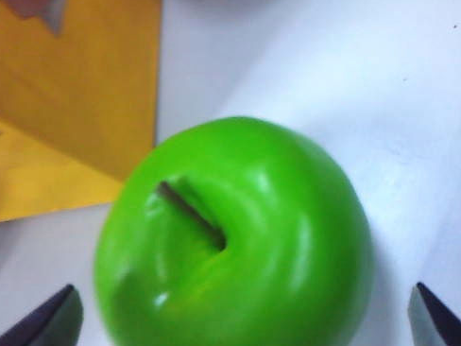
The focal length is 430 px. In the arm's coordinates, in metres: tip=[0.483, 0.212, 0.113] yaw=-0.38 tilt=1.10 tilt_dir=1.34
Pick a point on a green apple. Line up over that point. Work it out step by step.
Green apple: pixel (234, 239)
Spot straight below the gripper: (255, 295)
Gap right in the picture ≈ -0.006 m
Gap up in the picture ≈ 0.014 m
Picture right, in the arm's axes = (cos(yaw), sin(yaw)) = (cos(-0.38), sin(-0.38)) = (0.929, -0.371)
Picture up, in the arm's axes = (-sin(yaw), cos(yaw)) = (0.371, 0.929)
Move = gap right · picture right + gap up · picture up = -0.006 · (0.929, -0.371) + 0.014 · (0.371, 0.929) = (0.000, 0.015) m
Goal = tip + move = (0.483, 0.212) + (0.000, 0.015) = (0.483, 0.227) m
Length of the move = √(0.000² + 0.015²) = 0.015 m
Lined up before the move (within 0.02 m)? 0.015 < 0.02, so yes
